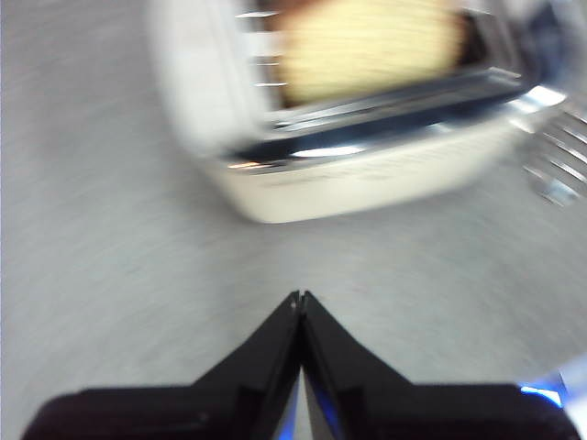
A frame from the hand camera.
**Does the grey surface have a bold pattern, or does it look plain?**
It looks plain, with no bold pattern.

**How do the surface at [294, 80] and the surface at [179, 232] compare, which is closer to the camera?**
The surface at [294, 80]

**The surface at [24, 422] closer than the bread at [367, 47]? Write 1 for yes and 0 for no.**
0

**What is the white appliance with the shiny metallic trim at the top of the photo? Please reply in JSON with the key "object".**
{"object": "toaster"}

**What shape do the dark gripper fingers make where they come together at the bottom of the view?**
They taper upward to a point, like a triangle.

**Camera distance of the toaster at [367, 175]? In cm, please.**
28.2 cm

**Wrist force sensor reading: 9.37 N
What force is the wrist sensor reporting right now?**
The wrist force sensor is reporting 9.37 N.

